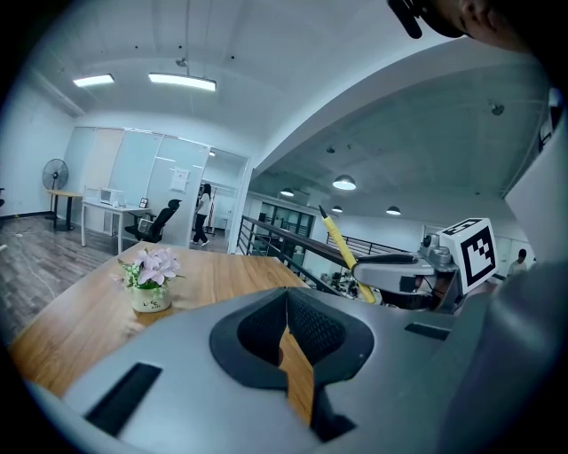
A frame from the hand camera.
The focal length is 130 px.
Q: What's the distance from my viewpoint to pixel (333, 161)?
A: About 381.5 cm.
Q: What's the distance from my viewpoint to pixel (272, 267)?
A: About 87.5 cm.
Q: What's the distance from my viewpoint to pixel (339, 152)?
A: About 332.0 cm.
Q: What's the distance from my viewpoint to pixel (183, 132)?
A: About 224.7 cm.
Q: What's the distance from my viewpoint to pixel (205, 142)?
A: About 253.4 cm.
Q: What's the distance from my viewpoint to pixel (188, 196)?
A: About 258.0 cm.
